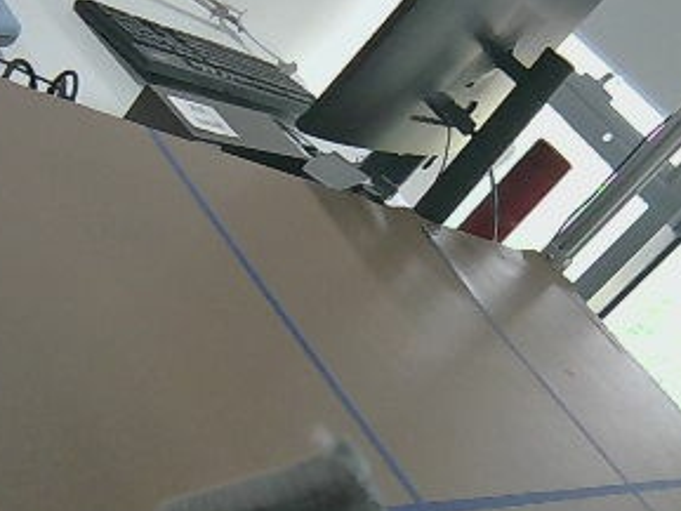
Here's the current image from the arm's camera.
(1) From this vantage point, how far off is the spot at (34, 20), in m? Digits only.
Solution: 1.228
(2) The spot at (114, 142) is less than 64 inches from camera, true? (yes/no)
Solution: yes
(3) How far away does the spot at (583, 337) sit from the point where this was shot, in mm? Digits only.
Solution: 1358
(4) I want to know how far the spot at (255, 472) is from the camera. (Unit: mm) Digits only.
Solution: 617
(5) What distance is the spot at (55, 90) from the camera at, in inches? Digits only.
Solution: 37.5
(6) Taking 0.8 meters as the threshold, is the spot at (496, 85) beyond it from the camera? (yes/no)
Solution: yes
